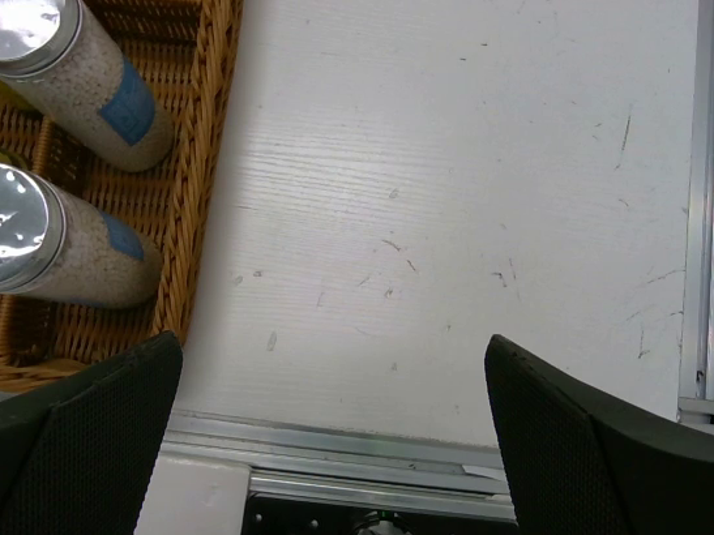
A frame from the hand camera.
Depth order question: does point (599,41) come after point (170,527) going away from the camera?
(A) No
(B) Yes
B
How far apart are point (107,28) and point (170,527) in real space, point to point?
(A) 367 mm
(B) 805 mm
A
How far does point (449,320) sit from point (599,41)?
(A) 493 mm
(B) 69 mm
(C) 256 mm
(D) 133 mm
C
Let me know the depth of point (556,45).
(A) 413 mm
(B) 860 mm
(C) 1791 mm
A
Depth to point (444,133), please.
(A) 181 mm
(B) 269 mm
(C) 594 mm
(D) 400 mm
D
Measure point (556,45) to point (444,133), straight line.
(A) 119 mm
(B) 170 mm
A
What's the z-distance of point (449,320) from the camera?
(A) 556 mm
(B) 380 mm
B
